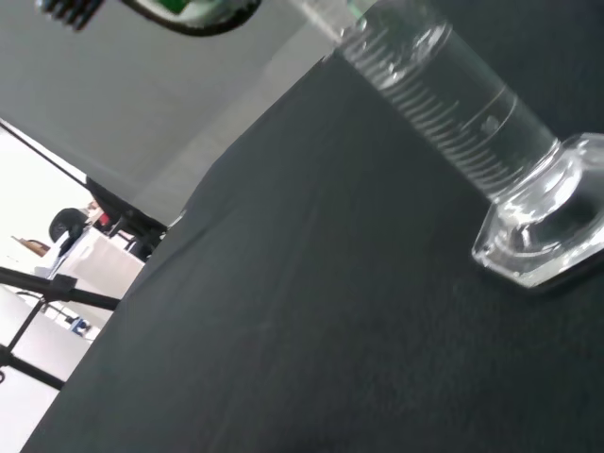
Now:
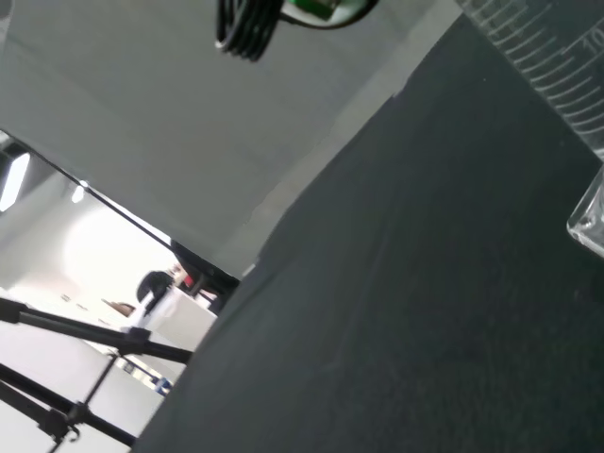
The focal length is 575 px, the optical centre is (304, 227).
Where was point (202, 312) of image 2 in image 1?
[121, 255]
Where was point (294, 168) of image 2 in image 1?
[220, 114]
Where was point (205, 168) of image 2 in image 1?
[126, 108]
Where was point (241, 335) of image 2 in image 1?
[171, 288]
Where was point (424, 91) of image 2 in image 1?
[350, 63]
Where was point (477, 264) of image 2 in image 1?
[384, 251]
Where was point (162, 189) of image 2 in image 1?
[80, 127]
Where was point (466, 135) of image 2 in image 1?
[384, 124]
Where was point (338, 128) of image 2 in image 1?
[266, 76]
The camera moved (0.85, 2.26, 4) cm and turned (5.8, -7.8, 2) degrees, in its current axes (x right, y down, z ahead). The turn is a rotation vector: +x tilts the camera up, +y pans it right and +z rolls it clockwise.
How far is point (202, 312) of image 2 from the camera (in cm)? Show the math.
In image 1: (121, 255)
Lens distortion: small
Corrected for the turn = (121, 255) rotated by (-5.8, 7.8, -2) degrees = (205, 317)
Shift in y = 317 − 312 = 5 px, too small to triangulate
Depth ≈ 277.8 cm
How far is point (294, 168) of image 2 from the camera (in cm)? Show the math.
In image 1: (220, 114)
Lens distortion: small
Corrected for the turn = (220, 114) rotated by (-5.8, 7.8, -2) degrees = (297, 176)
Shift in y = 176 − 168 = 8 px, too small to triangulate
Depth ≈ 196.8 cm
